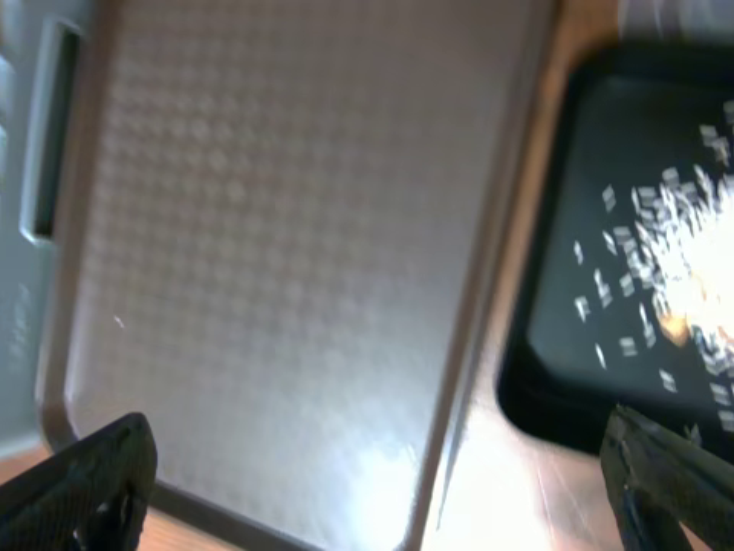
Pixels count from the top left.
Along the approach vector, what's the offset from the TCP to the black tray at 650,91 (cm)? Format: JSON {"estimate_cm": 19}
does the gripper need to shift right to line up with the black tray at 650,91
Format: JSON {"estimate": true}
Would you say the end effector should go up or down, in its camera view, to point directly at the black tray at 650,91? Format: JSON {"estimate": "up"}
